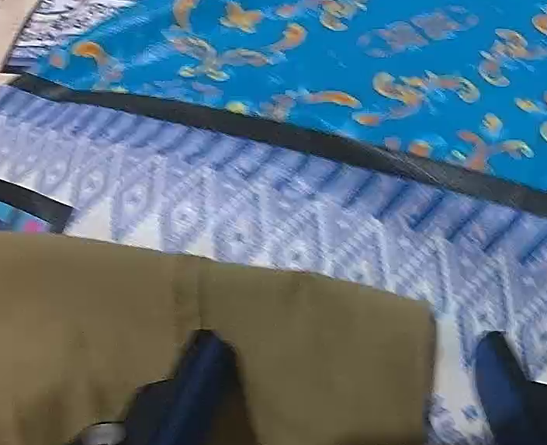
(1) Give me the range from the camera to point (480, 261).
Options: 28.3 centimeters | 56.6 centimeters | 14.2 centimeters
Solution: 14.2 centimeters
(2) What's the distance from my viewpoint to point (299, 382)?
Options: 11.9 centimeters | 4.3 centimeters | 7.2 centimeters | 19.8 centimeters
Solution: 11.9 centimeters
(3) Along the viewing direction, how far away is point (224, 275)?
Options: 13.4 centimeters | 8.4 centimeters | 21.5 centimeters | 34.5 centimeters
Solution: 13.4 centimeters
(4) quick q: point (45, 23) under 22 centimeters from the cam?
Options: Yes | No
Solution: No
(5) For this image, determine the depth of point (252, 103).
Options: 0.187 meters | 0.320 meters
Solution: 0.187 meters
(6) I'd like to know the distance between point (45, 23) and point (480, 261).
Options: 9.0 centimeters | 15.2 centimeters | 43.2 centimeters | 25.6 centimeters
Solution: 43.2 centimeters
